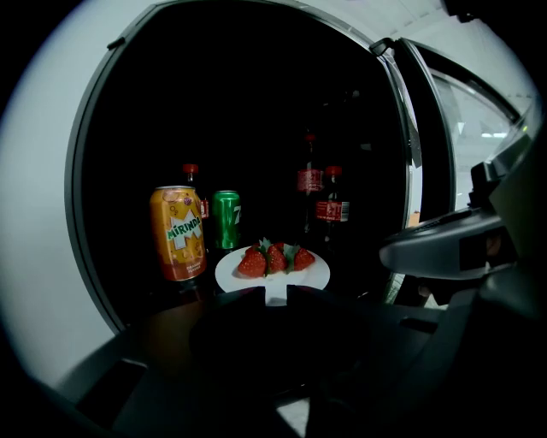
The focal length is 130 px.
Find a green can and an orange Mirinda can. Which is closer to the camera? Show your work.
Green can: pixel (227, 221), depth ≈ 21.7 cm
Orange Mirinda can: pixel (179, 233), depth ≈ 11.6 cm
Comparison: 11.6 < 21.7
Closer to the camera: orange Mirinda can
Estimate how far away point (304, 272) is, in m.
0.152
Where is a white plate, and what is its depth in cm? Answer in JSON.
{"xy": [285, 276], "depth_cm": 14.6}
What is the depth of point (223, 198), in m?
0.209
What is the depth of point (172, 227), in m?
0.112
